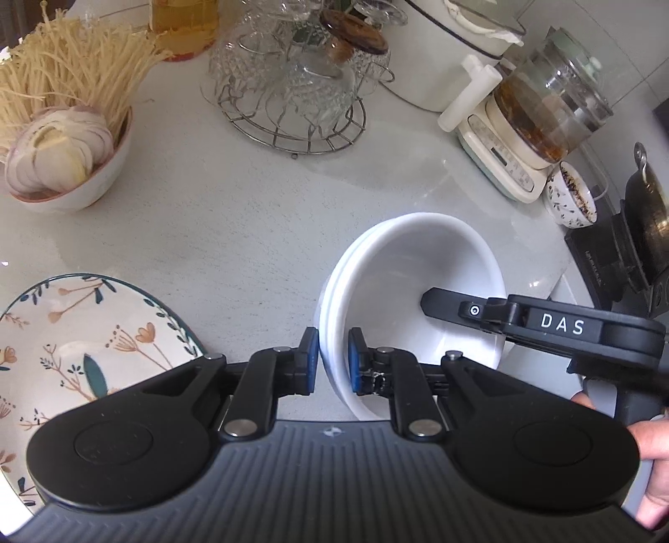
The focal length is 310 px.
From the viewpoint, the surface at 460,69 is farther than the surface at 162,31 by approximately 6.7 centimeters.
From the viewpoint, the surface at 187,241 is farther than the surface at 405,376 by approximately 14.1 centimeters.
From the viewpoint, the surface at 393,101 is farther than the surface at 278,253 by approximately 13.1 centimeters.
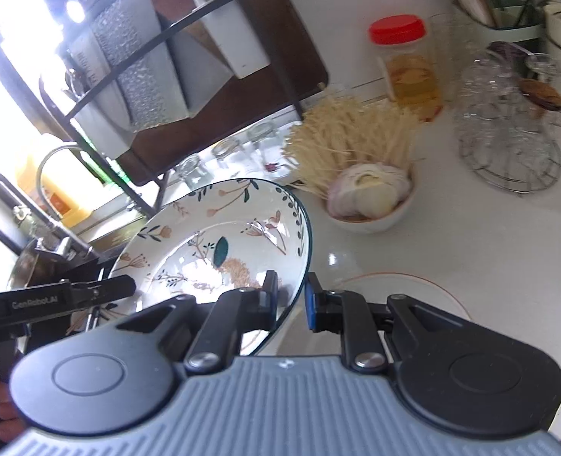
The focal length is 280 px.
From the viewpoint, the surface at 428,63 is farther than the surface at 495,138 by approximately 9.6 centimeters.
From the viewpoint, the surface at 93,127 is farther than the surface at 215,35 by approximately 5.2 centimeters.
